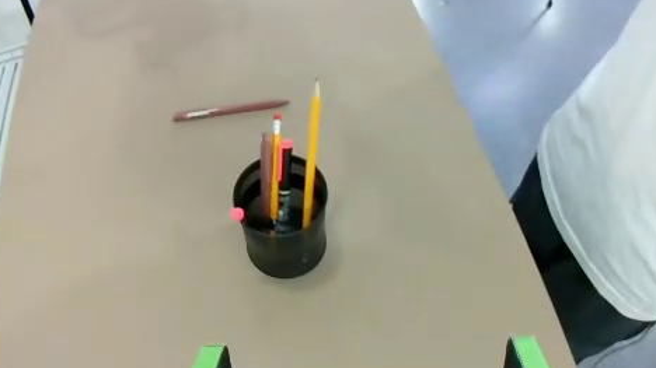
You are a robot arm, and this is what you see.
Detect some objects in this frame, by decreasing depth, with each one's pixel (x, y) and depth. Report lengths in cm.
- pink highlighter: [285, 164], 45.5 cm
- black pencil cup: [286, 249], 45.0 cm
- brown pen: [265, 165], 42.3 cm

